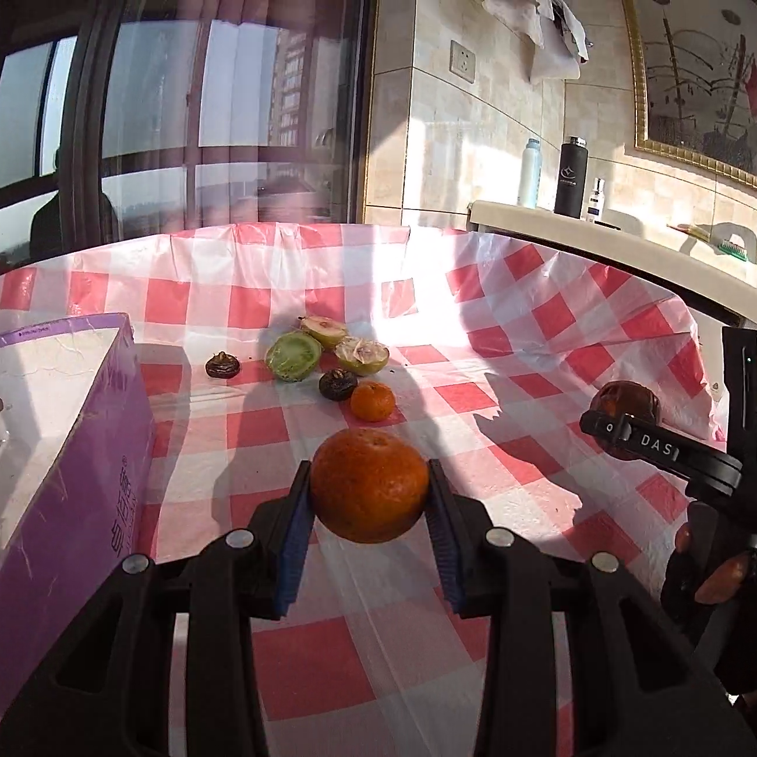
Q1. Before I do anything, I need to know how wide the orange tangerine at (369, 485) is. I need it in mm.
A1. 35 mm

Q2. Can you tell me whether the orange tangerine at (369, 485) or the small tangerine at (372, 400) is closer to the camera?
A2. the orange tangerine

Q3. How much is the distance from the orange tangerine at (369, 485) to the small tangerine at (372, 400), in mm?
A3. 233 mm

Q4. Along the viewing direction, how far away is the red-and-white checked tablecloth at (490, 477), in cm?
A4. 28.4 cm

